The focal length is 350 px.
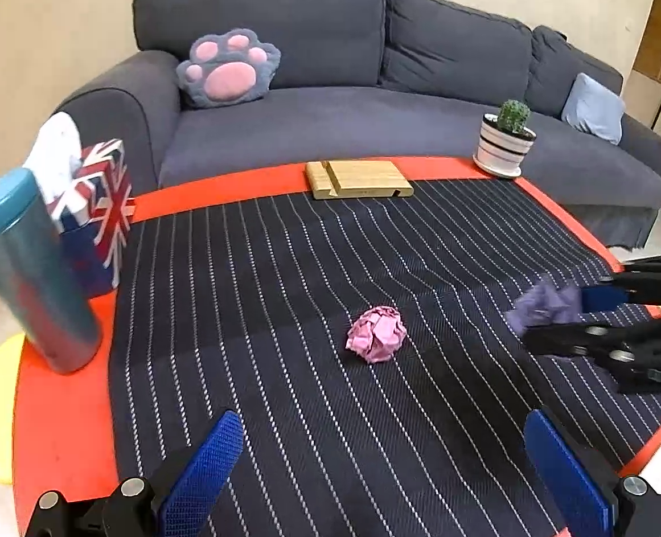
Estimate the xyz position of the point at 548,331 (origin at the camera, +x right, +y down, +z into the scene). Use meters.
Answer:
(0.115, 0.031, 0.158)

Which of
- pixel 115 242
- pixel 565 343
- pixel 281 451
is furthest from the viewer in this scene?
pixel 115 242

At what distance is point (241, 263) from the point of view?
327mm

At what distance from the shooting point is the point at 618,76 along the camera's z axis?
1.205 meters

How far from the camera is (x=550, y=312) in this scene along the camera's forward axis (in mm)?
169

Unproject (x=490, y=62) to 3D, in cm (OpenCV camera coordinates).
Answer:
(55.7, -80.7, 106.0)

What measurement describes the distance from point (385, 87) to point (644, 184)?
1148 millimetres

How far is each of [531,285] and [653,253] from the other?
1827 mm

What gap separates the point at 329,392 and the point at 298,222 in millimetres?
203

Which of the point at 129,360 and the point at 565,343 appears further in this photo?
the point at 129,360

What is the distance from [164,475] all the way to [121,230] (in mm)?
336

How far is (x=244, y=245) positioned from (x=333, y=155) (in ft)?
1.240

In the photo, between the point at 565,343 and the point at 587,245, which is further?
the point at 587,245

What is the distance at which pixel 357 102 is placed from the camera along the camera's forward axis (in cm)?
90.0

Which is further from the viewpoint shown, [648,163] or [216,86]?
[648,163]

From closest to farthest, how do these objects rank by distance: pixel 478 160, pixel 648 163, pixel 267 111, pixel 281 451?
1. pixel 281 451
2. pixel 478 160
3. pixel 267 111
4. pixel 648 163

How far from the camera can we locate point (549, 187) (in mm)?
871

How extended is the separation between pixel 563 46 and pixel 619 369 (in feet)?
5.400

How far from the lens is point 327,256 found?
0.341 metres

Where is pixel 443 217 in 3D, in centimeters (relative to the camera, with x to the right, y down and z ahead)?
(13.6, -6.5, 41.2)

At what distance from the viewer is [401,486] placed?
0.600ft

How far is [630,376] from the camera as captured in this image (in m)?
0.098

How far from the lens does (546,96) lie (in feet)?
3.859
